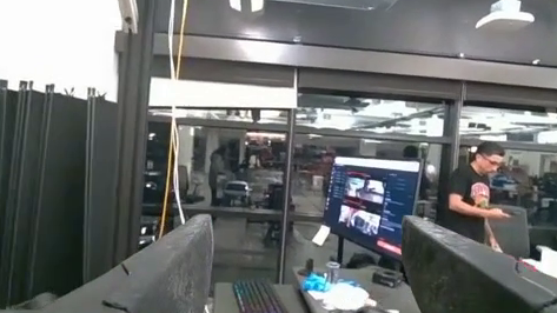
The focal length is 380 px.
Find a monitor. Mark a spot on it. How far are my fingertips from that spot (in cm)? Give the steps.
Where the fingertips would meet: at (314, 228), depth: about 10.9 cm
Monitor: at (372, 193), depth: about 130.0 cm
Ahead = object depth - fingertip depth = 130.0 - 10.9 = 119.1 cm
Right of the fingertips: about 31.6 cm
Down from the fingertips: about 8.5 cm
Distance = sqrt(ahead^2 + right^2 + down^2) = sqrt(119.1^2 + 31.6^2 + 8.5^2) = 123.5 cm
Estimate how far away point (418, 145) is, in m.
3.66
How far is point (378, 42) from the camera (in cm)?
338.1
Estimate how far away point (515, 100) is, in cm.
356.8
